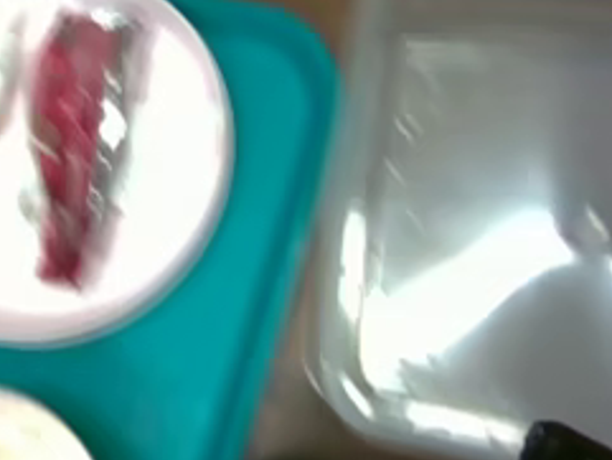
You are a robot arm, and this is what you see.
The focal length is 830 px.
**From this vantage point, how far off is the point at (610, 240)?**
approximately 37.4 cm

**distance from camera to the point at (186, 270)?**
approximately 38.3 cm

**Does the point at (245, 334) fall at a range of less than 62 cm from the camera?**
yes

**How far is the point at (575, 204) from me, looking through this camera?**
approximately 37.7 cm

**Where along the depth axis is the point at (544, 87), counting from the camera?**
approximately 38.6 cm

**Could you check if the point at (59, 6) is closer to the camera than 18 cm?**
no

